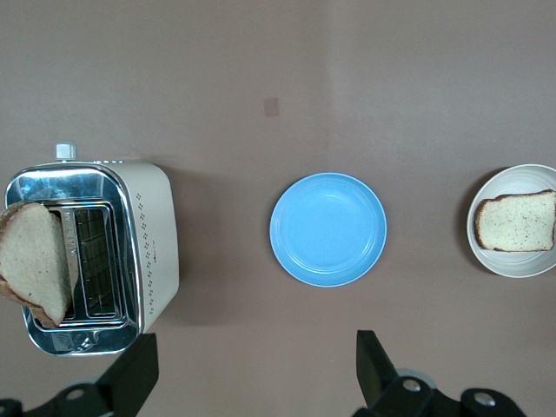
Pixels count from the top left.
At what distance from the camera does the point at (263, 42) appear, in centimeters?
54.4 cm

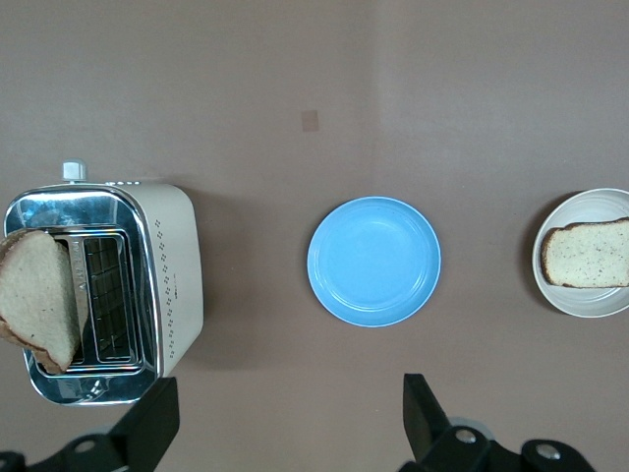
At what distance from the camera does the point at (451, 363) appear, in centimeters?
61.5 cm

